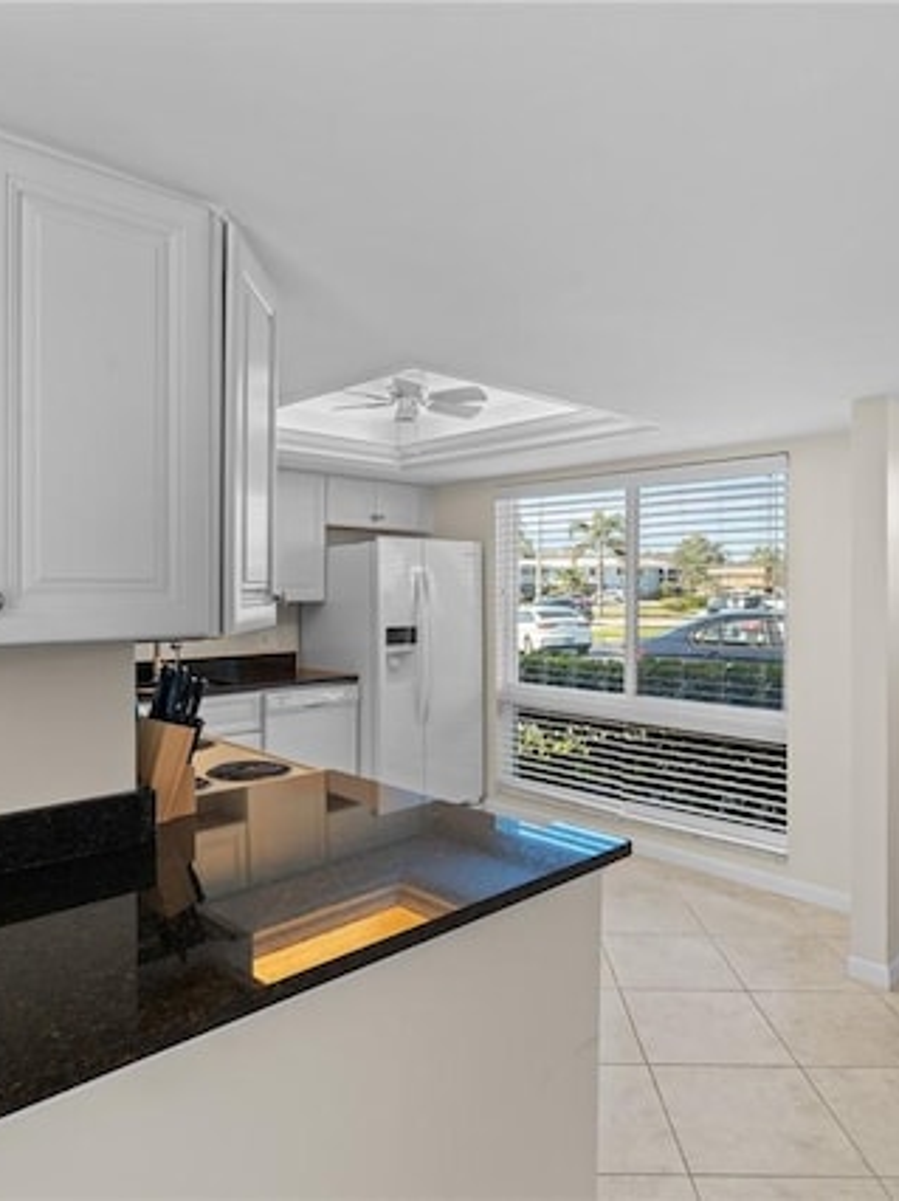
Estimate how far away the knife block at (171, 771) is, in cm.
183.0
